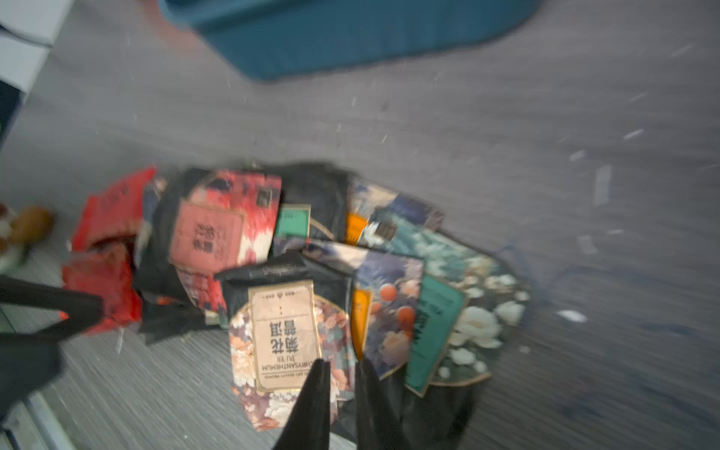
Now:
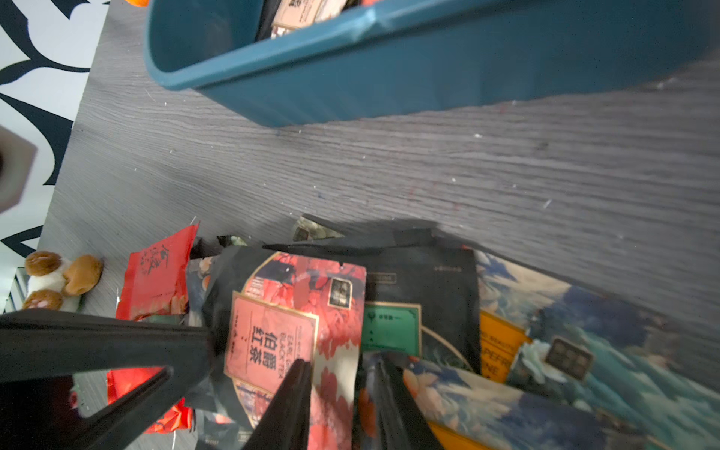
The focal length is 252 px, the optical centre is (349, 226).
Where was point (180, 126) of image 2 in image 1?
[145, 96]
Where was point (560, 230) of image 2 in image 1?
[392, 160]
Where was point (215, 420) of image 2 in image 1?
[157, 302]
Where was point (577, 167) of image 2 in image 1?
[403, 123]
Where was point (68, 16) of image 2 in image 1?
out of view
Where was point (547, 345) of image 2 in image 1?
[376, 226]
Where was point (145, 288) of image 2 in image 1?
[103, 220]
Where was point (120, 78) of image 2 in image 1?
[87, 52]
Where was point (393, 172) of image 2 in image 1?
[305, 128]
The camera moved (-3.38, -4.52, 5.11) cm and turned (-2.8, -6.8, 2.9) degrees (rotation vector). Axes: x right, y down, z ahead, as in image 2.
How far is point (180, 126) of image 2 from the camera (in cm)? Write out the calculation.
Match in image 1: (145, 96)
Lens distortion: small, but non-square pixels can throw off triangulation
Estimated depth ≈ 22.5 cm
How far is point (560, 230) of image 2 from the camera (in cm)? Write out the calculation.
Match in image 1: (392, 160)
Lens distortion: small
With the camera's turn undone = (392, 160) rotated by (2.8, 6.8, -2.9) degrees = (421, 142)
Disparity in x = 421 − 560 = -139 px
Pixels from centre = 421 − 349 = 72 px
Depth = (focal length × move right − pixels from centre × move ahead) ÷ disparity = (252 × (-3.38) − 72 × 5.11) ÷ (-139) = (-851.76 − 367.92) ÷ (-139) = -1219.68 ÷ (-139) = 8.8 cm
